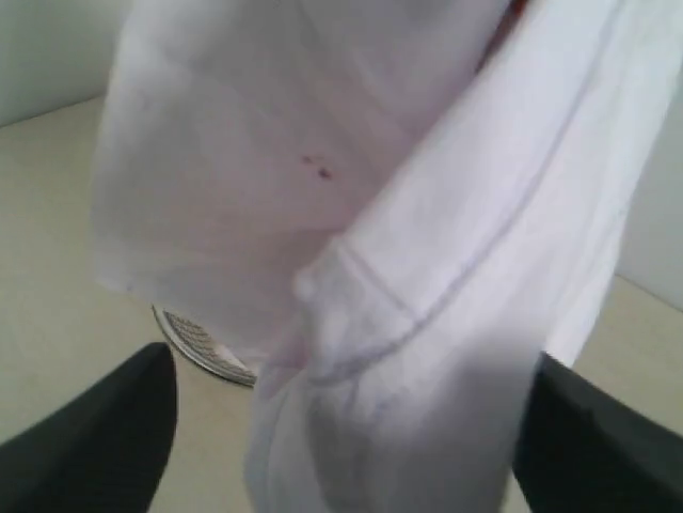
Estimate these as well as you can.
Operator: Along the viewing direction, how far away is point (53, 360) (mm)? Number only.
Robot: 369
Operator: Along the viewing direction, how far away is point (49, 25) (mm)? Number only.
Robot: 611
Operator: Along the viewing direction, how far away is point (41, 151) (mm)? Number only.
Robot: 571
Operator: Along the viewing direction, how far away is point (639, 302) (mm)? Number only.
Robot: 418
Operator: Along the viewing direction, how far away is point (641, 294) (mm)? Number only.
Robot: 425
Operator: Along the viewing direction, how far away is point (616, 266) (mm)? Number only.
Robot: 435
